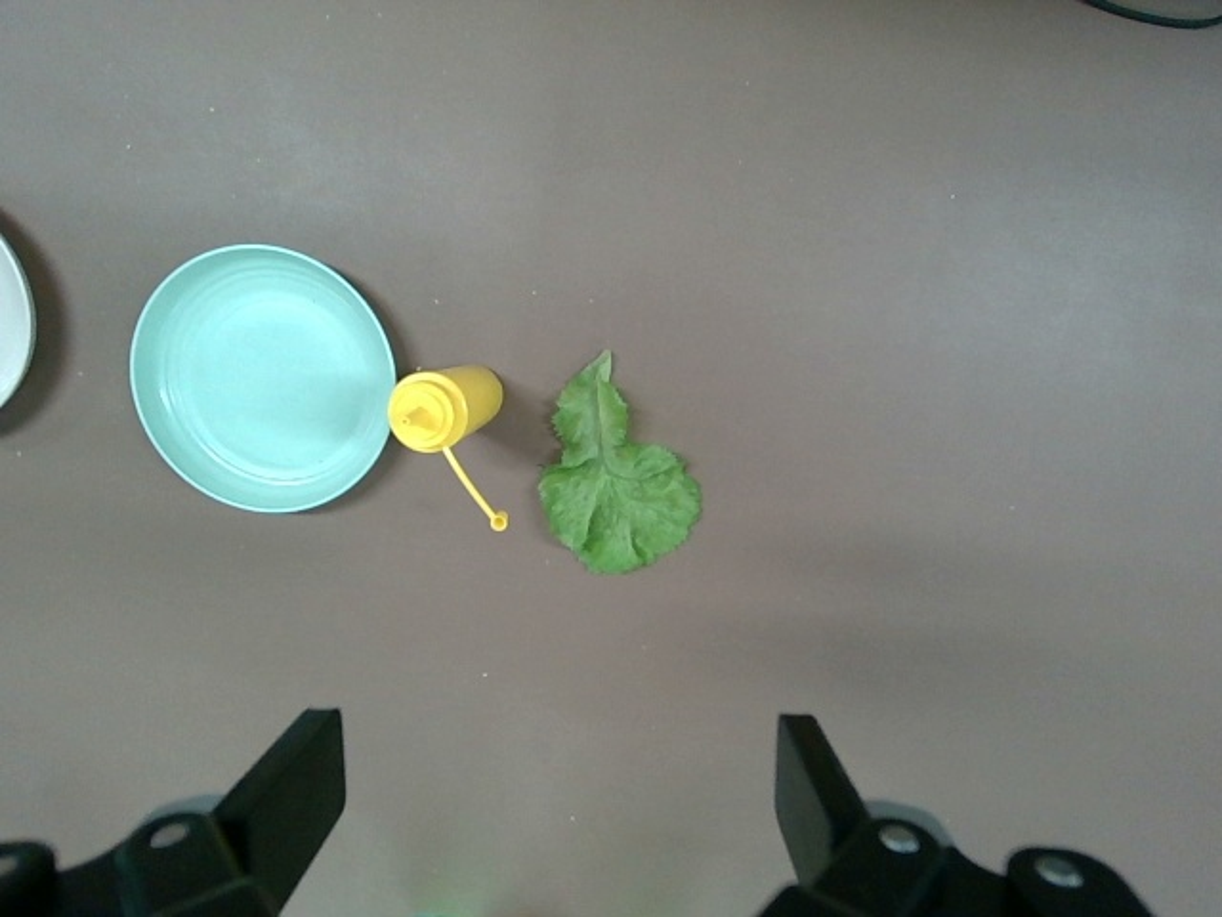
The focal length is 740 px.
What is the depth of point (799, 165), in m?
0.54
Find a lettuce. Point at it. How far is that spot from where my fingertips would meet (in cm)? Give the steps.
Where the fingertips would meet: at (567, 730), depth ≈ 16.4 cm
Lettuce: at (611, 480), depth ≈ 56.8 cm
Ahead = object depth − fingertip depth = 56.8 − 16.4 = 40.4 cm
Right of the fingertips ≈ 0.8 cm
Down from the fingertips ≈ -4.5 cm
Straight-line distance = √(ahead² + right² + down²) = √(40.4² + 0.8² + (-4.5)²) = 40.7 cm
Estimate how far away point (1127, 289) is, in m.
0.55
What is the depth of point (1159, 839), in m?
0.63
